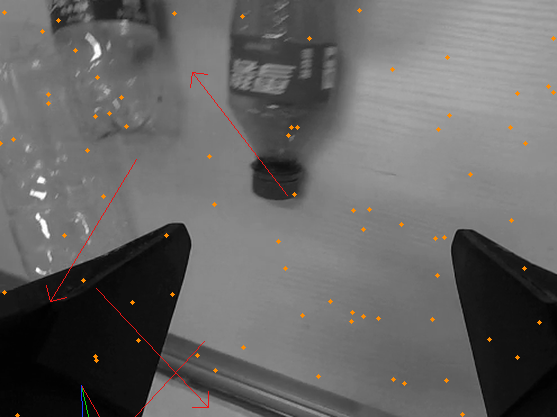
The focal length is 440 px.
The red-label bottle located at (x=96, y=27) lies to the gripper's left.
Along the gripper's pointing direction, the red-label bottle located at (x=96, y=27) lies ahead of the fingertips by 15.4cm.
